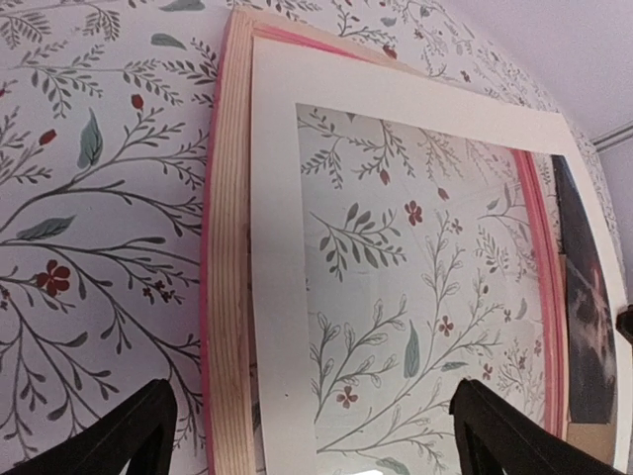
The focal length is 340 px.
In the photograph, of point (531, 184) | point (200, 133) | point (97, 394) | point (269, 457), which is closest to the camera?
point (97, 394)

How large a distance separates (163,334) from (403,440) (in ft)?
0.486

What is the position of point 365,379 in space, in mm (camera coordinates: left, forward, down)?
(-28, 170, 80)

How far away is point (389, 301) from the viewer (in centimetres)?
19.0

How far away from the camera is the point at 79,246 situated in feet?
0.402

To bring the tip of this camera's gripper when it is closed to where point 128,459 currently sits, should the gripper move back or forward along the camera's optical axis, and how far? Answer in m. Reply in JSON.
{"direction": "back", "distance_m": 0.031}

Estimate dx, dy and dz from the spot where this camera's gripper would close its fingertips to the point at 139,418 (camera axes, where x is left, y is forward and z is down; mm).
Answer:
(46, -22, -3)

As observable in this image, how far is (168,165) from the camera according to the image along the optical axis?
0.151 meters

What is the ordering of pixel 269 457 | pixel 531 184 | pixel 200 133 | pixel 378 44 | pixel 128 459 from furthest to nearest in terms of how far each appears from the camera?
pixel 531 184
pixel 378 44
pixel 200 133
pixel 269 457
pixel 128 459

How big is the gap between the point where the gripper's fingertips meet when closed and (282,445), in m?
0.071

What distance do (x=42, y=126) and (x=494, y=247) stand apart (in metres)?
0.322

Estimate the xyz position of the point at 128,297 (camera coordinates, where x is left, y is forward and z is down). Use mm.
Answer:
(80, 128, 28)

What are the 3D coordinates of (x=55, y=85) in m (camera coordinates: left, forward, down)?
(0.135, 0.129, -0.077)

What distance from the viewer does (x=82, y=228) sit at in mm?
125

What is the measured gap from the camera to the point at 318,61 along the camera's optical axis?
20.9 centimetres

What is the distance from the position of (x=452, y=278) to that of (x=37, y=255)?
0.244 m

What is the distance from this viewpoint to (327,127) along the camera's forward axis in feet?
0.664

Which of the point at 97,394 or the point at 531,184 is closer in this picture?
the point at 97,394

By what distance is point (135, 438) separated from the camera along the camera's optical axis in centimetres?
6.8

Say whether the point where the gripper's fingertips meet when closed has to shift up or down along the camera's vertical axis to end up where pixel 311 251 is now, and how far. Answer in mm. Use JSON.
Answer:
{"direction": "up", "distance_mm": 42}

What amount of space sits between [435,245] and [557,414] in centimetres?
24.0

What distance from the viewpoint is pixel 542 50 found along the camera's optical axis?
1.382 ft

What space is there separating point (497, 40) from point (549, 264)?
37.2 centimetres

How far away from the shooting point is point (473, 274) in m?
0.234

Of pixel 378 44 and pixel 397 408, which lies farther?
pixel 378 44
